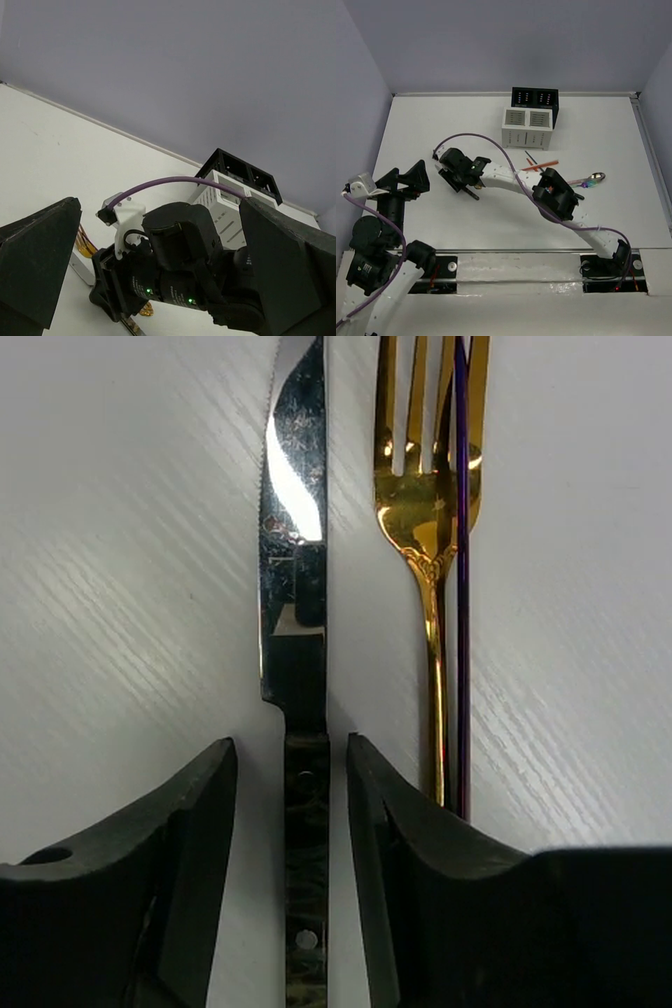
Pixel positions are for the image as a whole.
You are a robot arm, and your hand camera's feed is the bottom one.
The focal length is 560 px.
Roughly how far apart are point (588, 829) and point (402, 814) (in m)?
0.089

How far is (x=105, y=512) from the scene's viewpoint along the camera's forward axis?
0.136 meters

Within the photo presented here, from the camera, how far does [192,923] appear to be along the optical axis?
0.093 meters

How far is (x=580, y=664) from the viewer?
14.7 cm

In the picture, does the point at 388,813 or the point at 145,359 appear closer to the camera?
the point at 388,813

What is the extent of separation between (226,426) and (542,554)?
0.085 meters

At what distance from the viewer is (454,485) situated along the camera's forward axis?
134mm

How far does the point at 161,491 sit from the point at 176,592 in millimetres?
25

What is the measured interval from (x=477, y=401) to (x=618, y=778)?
10.5 centimetres

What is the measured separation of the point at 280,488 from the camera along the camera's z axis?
0.136 metres

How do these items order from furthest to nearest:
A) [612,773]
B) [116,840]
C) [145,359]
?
[612,773], [145,359], [116,840]

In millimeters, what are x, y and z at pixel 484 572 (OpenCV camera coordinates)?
(37, -25, 141)

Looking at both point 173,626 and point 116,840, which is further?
point 173,626

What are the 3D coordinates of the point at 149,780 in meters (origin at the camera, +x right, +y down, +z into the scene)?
(-0.051, 0.030, 0.149)

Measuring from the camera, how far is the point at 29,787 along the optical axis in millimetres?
148

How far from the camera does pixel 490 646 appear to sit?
145 millimetres

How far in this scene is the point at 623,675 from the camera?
14.7 cm
